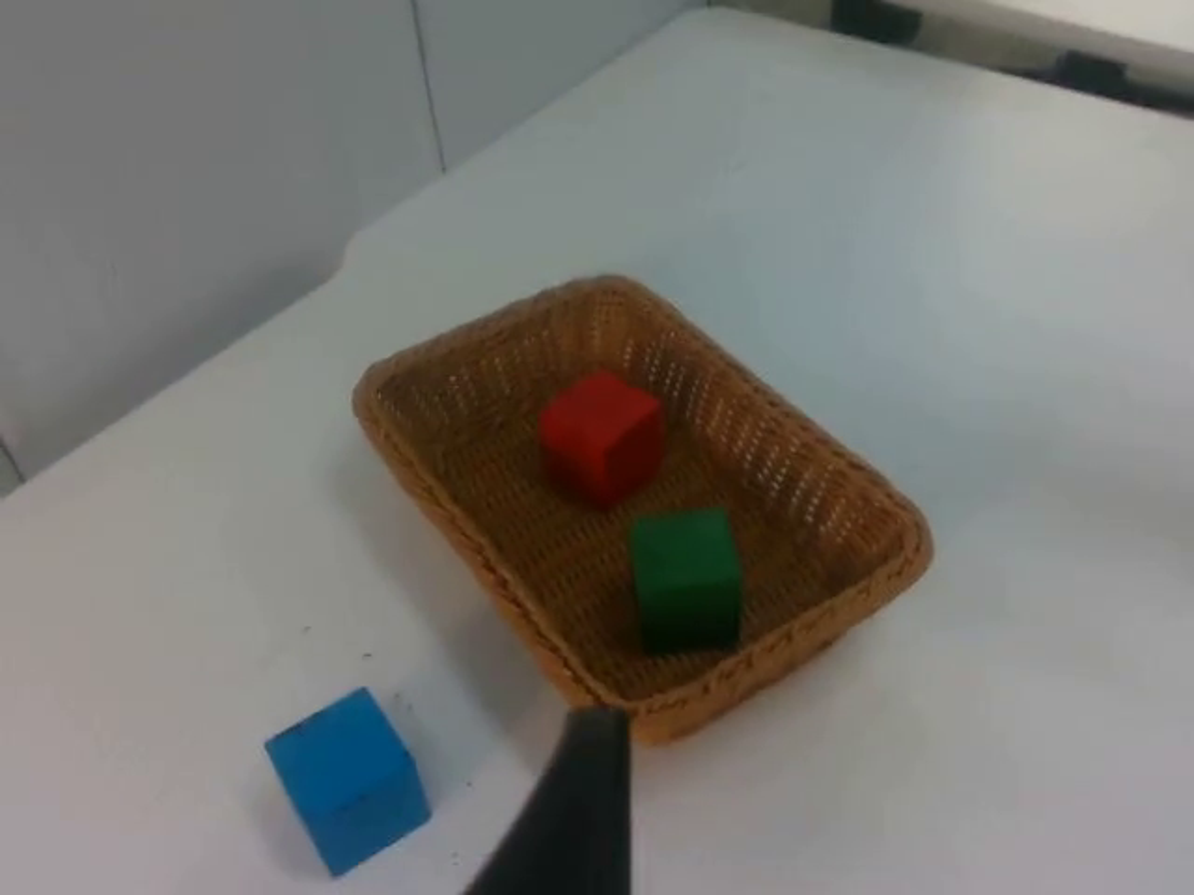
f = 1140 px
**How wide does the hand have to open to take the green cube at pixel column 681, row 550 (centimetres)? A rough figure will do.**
The green cube at pixel column 681, row 550: about 5 cm.

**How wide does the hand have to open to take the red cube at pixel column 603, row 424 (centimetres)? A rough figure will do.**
The red cube at pixel column 603, row 424: about 7 cm.

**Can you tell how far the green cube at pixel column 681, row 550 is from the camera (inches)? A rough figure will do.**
Estimated at 22 in.

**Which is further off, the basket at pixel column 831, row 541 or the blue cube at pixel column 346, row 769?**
The basket is further away.

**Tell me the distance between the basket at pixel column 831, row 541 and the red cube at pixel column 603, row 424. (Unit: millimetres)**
Around 135 mm, point to point.

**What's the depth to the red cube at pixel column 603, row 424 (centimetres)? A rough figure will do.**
It's 62 cm away.

